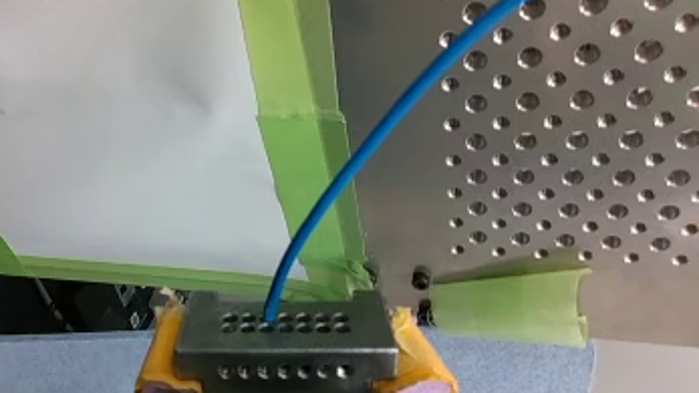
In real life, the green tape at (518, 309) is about 7.4 cm long.
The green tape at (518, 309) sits 32.3 cm from the camera.
